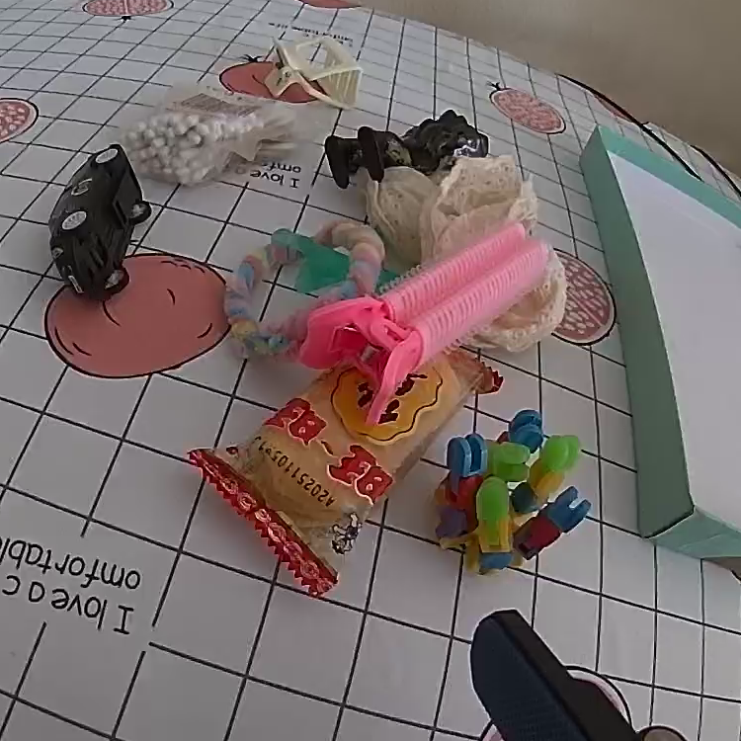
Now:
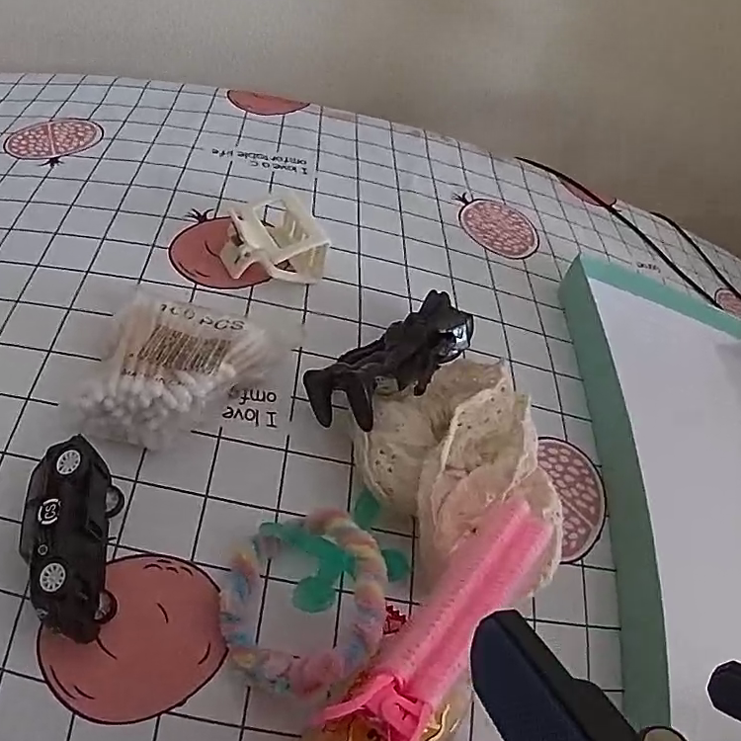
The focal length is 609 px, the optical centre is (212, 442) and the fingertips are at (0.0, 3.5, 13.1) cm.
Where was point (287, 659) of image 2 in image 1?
[283, 318]
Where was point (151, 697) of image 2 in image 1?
[147, 358]
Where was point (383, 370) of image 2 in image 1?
[397, 141]
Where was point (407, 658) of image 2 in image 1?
[397, 293]
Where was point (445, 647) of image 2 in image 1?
[437, 303]
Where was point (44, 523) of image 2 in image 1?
[76, 194]
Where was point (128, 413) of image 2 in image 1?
[166, 142]
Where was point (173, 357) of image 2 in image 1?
[210, 107]
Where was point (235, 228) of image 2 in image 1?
[279, 56]
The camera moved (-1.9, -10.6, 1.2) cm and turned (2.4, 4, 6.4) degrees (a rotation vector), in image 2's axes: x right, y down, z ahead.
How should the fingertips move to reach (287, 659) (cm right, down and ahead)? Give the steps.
In image 1: (283, 318)
Lens distortion: small
With the camera's turn undone = (283, 318) rotated by (-2.4, -4, -6.4) degrees = (227, 340)
Disparity in y = 340 - 659 = -319 px
Pixels from centre = 340 - 442 = -102 px
Depth = (focal length * move down - pixels from centre * move ahead) / disparity = (609 * (-10.6) - (-102) * 1.2) / (-319) = (-6455.4 - (-122.4)) / (-319) = -6333 / (-319) = 19.9 cm
Right of the camera: about 2.6 cm
Down from the camera: about 7.5 cm
From the fingertips = (right, down, depth) - fingertips = (2.6, 7.5, 19.9) - (0.0, 3.5, 13.1) = (2.6, 4.0, 6.8) cm
If I closed now, would that point be between the fingertips? no
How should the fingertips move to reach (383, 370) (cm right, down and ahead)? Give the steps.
In image 1: (397, 141)
Lens distortion: too large to triangulate
Estimated depth: about 24.0 cm
Right of the camera: about 7.0 cm
Down from the camera: about -2.9 cm
From the fingertips = (right, down, depth) - fingertips = (7.0, -2.9, 24.0) - (0.0, 3.5, 13.1) = (7.0, -6.4, 10.9) cm
If I closed now, would that point be between the fingertips? no
